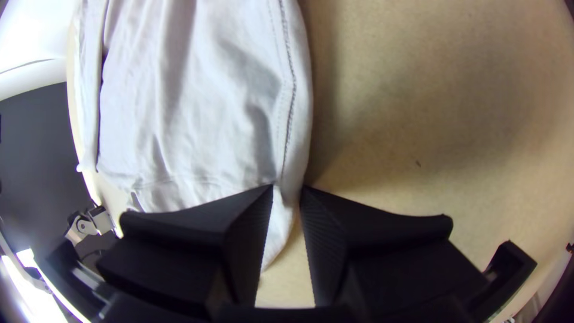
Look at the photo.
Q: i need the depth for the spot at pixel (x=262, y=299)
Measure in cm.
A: It's 16.9 centimeters away.
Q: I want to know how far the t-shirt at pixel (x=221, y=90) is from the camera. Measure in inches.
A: About 4.3 inches from the camera.
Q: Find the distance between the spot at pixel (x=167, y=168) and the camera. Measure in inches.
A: The spot at pixel (x=167, y=168) sits about 5.9 inches away.
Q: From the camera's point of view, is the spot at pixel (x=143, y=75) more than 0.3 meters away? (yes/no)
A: No.
